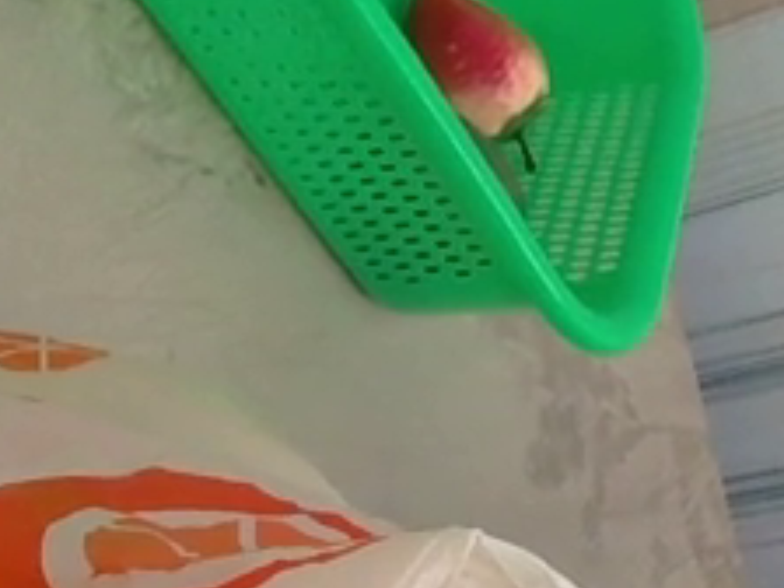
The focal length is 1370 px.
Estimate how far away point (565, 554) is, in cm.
62.5
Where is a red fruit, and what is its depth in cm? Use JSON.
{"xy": [477, 57], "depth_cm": 56.9}
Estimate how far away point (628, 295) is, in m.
0.523
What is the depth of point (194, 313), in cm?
45.1
